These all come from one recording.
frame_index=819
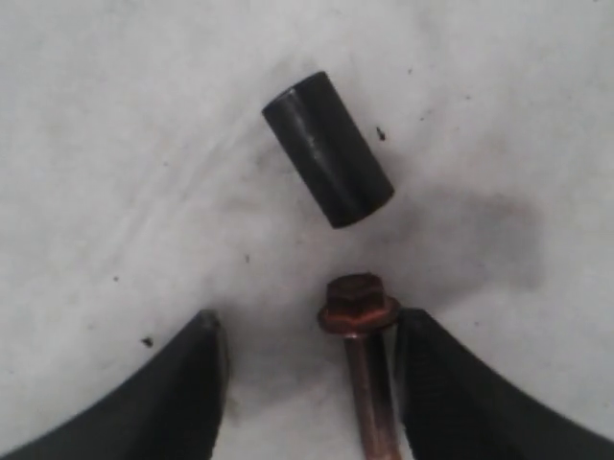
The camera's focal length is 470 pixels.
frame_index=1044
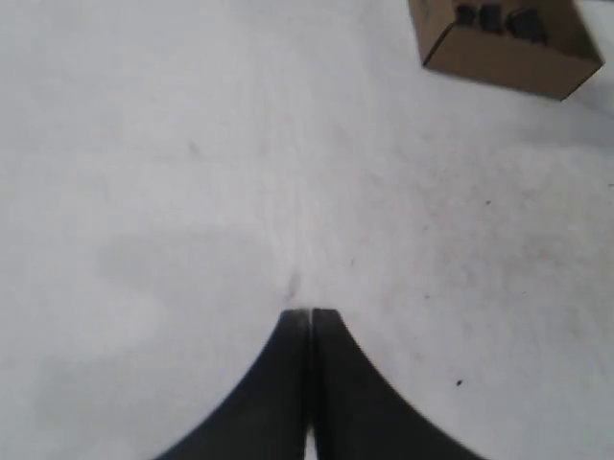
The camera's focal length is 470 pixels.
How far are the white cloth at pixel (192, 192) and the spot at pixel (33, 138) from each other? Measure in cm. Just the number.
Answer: 10
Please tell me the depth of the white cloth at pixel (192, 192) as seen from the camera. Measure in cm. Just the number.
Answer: 29
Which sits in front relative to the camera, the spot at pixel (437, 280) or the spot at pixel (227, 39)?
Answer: spot at pixel (437, 280)
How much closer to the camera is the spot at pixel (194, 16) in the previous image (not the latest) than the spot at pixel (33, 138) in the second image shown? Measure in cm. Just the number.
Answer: 16
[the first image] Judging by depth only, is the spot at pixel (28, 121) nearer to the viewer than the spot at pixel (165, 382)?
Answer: No
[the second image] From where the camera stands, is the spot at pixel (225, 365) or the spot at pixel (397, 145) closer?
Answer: spot at pixel (225, 365)
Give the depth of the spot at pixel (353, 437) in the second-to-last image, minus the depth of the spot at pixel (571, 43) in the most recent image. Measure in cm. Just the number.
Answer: -30
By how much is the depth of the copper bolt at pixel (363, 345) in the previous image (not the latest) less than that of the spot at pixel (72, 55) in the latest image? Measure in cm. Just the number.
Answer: 20
